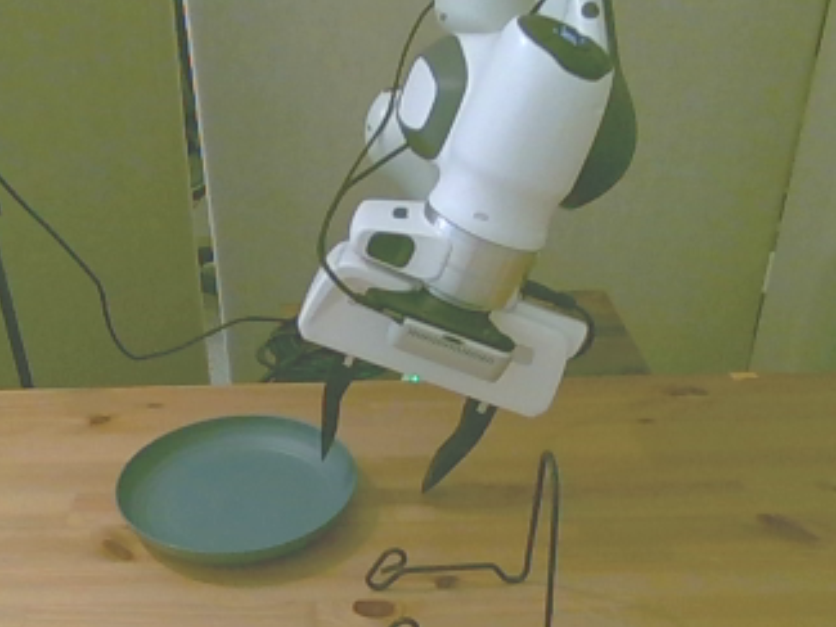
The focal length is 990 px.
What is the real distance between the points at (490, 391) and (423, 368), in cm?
5.3
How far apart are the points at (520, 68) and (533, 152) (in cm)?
5.1
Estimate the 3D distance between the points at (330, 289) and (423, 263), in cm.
7.1
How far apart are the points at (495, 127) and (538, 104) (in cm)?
3.0
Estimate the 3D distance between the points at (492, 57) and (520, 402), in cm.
24.4
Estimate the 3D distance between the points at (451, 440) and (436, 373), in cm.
6.4
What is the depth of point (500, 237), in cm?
65.4
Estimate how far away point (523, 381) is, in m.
0.735
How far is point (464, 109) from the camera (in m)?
0.652
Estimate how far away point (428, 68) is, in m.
0.683
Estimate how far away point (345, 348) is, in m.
0.734
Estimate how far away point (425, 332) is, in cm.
72.2
